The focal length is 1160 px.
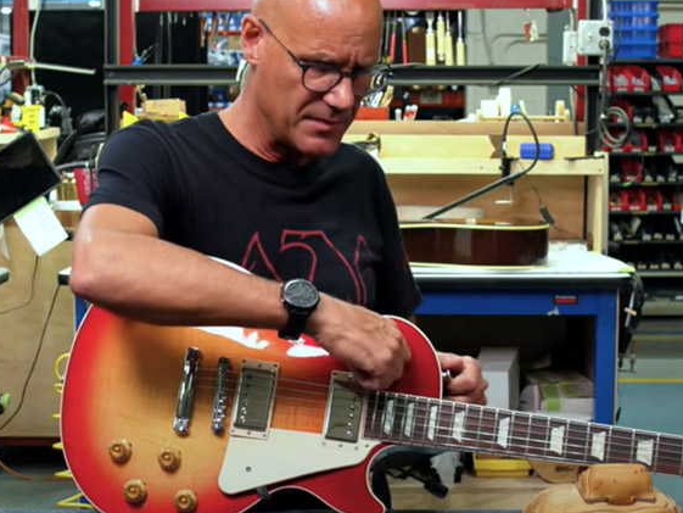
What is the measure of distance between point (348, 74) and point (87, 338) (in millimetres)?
501

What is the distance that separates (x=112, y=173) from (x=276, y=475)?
1.52 ft

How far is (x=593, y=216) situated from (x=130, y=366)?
8.62 feet

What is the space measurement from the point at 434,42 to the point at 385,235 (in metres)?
3.32

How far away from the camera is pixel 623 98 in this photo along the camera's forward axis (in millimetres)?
7778

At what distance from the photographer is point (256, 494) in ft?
4.93

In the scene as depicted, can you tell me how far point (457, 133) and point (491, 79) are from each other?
9.8 inches

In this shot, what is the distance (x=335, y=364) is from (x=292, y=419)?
0.10m

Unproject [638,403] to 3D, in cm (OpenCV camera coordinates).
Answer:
(144, 71, 564)

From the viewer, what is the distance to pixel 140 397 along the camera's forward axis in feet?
5.05

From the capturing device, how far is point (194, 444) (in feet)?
4.97

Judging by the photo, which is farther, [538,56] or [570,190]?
[538,56]

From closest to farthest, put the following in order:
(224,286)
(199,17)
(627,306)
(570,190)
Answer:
(224,286)
(627,306)
(570,190)
(199,17)

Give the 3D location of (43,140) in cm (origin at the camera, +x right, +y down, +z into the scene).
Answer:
(-144, -56, 555)

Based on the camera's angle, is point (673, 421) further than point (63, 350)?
Yes

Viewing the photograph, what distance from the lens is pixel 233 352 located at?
157 centimetres

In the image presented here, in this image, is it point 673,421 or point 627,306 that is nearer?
point 627,306

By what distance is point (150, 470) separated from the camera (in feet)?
4.93

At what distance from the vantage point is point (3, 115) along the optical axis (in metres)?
5.76

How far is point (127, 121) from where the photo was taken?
3.97 m

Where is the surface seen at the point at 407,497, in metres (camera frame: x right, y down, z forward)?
(0.19, 0.70, 3.36)

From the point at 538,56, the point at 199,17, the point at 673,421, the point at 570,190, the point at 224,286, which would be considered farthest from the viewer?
the point at 538,56

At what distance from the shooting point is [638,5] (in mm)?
7872
